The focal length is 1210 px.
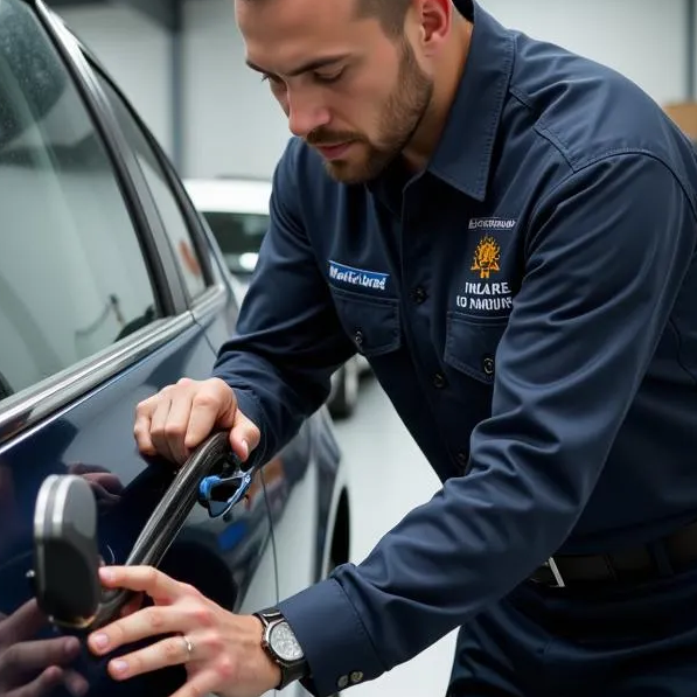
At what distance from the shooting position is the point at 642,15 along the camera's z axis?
14141mm

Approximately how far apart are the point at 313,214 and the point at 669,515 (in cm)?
61

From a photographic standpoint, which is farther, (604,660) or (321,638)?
(604,660)

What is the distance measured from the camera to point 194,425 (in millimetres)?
1243

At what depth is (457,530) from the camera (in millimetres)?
1173

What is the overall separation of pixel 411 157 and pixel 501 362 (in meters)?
0.34

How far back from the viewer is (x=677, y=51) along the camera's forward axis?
14126 mm

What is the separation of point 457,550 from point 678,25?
14.0m

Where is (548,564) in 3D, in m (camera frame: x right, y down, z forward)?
(0.25, 0.27, 1.53)

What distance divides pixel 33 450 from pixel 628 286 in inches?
24.1

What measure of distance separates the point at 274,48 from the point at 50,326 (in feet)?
1.28

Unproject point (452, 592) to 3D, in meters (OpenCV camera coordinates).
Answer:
(0.10, 0.23, 1.17)

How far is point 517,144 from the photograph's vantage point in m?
1.37

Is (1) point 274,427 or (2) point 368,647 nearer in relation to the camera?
(2) point 368,647

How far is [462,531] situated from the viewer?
117 centimetres

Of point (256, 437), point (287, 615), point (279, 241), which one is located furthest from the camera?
point (279, 241)

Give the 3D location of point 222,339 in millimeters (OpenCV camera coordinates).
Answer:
(-196, -15, 1867)

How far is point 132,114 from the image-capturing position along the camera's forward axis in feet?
6.52

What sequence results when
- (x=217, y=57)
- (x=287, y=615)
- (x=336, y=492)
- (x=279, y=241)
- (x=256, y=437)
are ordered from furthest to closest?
(x=217, y=57)
(x=336, y=492)
(x=279, y=241)
(x=256, y=437)
(x=287, y=615)

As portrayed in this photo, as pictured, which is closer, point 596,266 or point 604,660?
point 596,266

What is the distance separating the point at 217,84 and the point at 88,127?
14319mm

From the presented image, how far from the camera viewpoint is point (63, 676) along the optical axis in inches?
34.8

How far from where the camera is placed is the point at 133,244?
176 centimetres
